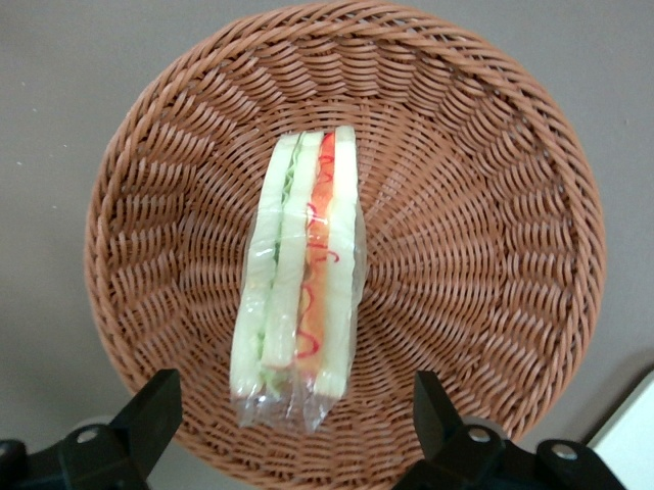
**What's the length of the vector from the spot at (247,116) to the spot at (499,377)?
[A] 0.05 m
[B] 0.23 m
[C] 0.11 m**
[B]

**Which is nearest the camera out of the spot at (32,207) and the spot at (541,325)?
[A] the spot at (32,207)
[B] the spot at (541,325)**
[B]

**What's the spatial distance between the spot at (560,469) and the spot at (182,184)?
[A] 0.37 m
[B] 0.59 m
[C] 0.24 m**
[C]

